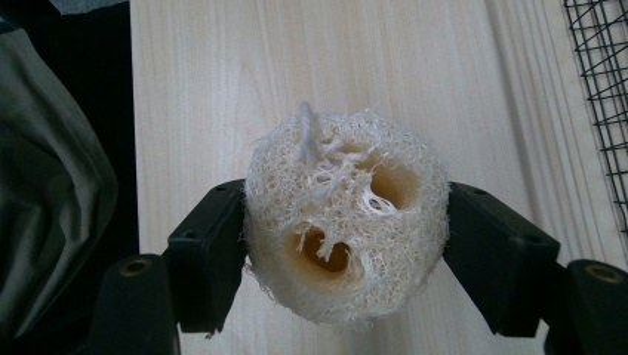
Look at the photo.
[request] What's the camera depth reading for pixel (80, 259)?
[reply] 27.8 cm
[request] What's the camera depth reading for pixel (184, 301)?
[reply] 6.8 cm
[request] What's the camera depth reading for pixel (496, 160)?
[reply] 16.6 cm
[request] What's the camera depth reading for pixel (542, 187)?
[reply] 16.1 cm
[request] What's the camera depth reading for pixel (344, 283)?
[reply] 7.6 cm
